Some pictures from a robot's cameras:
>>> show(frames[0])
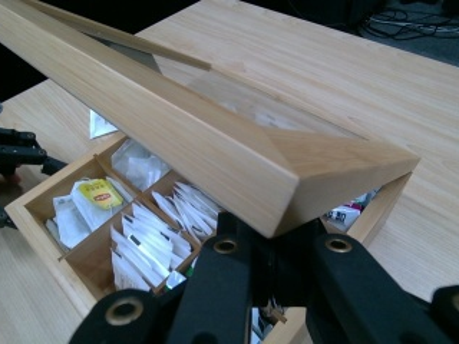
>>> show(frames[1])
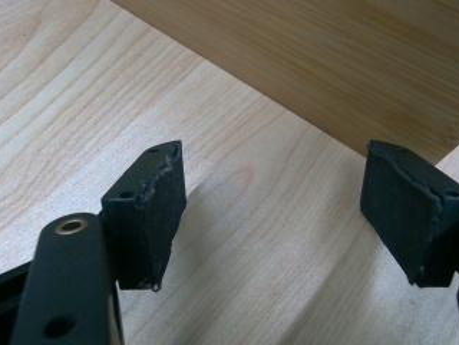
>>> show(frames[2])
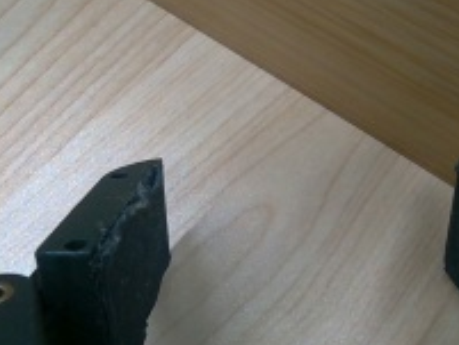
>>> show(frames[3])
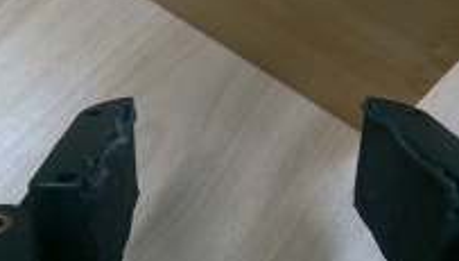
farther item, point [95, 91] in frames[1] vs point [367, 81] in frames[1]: Point [95, 91] in frames[1]
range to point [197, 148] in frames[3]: 12 centimetres
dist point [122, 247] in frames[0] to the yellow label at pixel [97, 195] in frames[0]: 6 centimetres
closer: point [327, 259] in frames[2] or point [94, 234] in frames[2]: Point [94, 234] in frames[2]
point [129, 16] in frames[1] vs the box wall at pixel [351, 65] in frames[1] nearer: The box wall at pixel [351, 65] in frames[1]
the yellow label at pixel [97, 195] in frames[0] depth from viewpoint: 26 centimetres
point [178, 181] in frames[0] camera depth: 27 centimetres
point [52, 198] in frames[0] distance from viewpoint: 27 centimetres
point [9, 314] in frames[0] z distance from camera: 27 centimetres
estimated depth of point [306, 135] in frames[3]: 13 centimetres
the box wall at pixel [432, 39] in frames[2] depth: 9 centimetres
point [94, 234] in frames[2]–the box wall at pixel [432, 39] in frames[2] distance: 7 centimetres
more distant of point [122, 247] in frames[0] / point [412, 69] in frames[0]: Point [412, 69] in frames[0]
